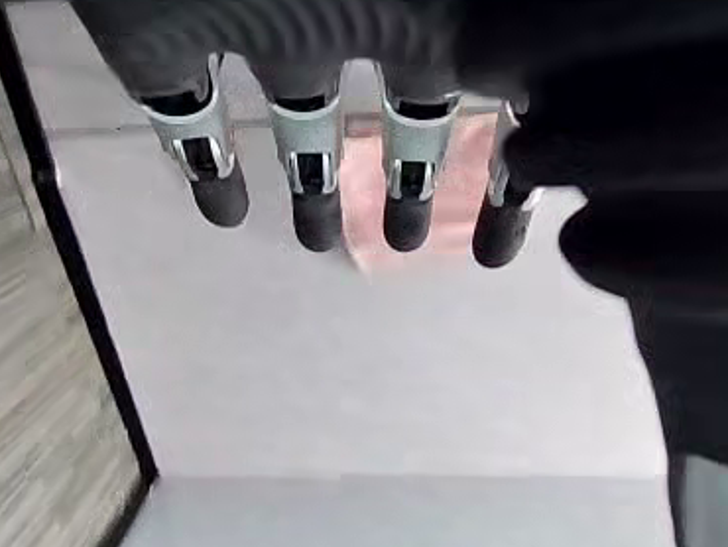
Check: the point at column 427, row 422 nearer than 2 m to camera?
yes
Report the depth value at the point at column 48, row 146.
~1.3 m
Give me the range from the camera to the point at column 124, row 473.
~1.5 m
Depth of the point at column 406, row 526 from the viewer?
~1.3 m
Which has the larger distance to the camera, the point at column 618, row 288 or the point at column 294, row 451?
the point at column 294, row 451
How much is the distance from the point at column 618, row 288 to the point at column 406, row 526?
~1.4 m
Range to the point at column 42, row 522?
~1.2 m
